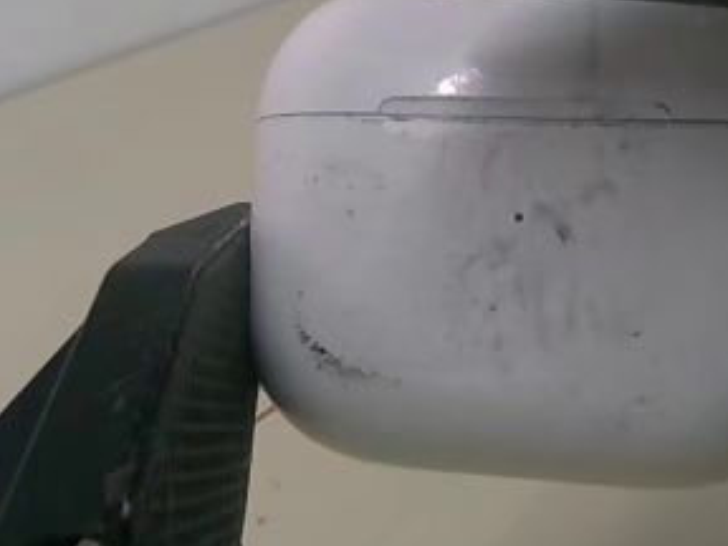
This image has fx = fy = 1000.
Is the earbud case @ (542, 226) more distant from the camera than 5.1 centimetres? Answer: yes
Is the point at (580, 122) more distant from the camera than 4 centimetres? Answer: yes
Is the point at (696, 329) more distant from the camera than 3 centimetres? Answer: yes
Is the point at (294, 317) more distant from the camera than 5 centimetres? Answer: yes
